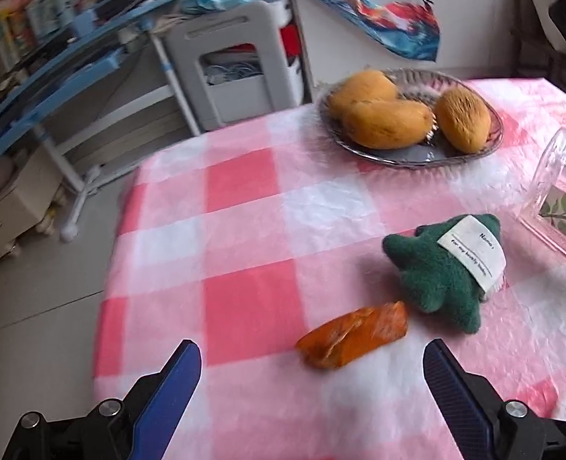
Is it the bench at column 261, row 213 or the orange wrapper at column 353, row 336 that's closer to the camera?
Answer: The orange wrapper, I think.
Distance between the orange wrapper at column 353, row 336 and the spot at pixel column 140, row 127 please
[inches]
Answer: That's roughly 53.1 inches.
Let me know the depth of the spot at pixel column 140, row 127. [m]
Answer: About 1.205 meters from the camera.
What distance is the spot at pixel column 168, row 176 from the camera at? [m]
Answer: I'd estimate 0.264 meters.
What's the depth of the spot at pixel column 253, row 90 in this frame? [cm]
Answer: Somewhere near 95.3 centimeters.
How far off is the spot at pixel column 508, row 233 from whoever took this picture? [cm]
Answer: Close to 15.7 centimeters.
